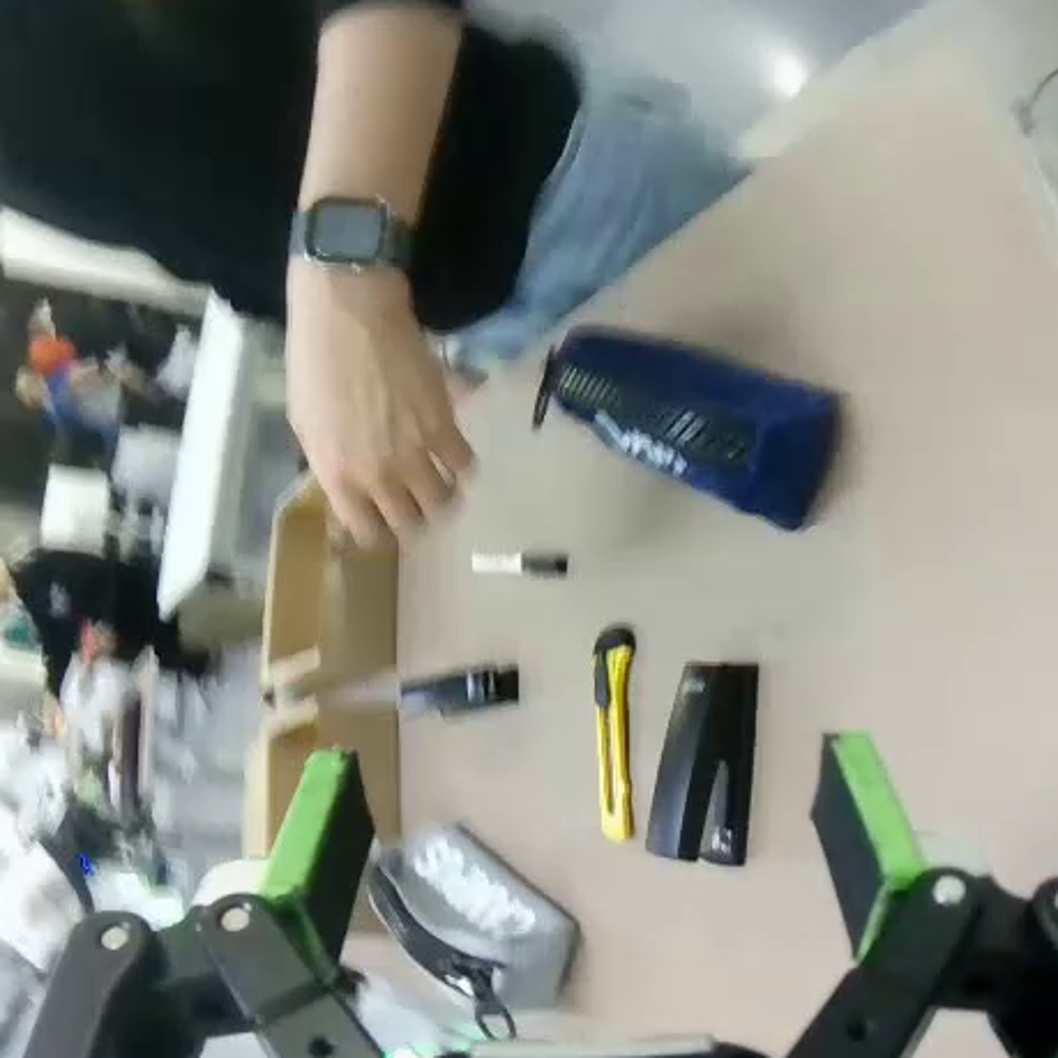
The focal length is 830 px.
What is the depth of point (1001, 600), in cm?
34.6
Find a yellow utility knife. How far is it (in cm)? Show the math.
Position in the image: (618, 641)
Endpoints: (615, 628), (615, 840)
Size in pixels = 840 - 628 = 212 px
Real size ≈ 14.5 cm
Depth = focal length · real size / size in pixels = 830 · 14.5 / 212 = 56.8 cm
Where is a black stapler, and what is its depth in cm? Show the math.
Position in the image: (706, 773)
Endpoints: (663, 758), (753, 766)
Size in pixels = √((753 - 663)² + (766 - 758)²) = 90 px
Real size ≈ 5.1 cm
Depth = focal length · real size / size in pixels = 830 · 5.1 / 90 = 47.0 cm
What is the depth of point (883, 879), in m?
0.10
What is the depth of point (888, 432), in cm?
41.4
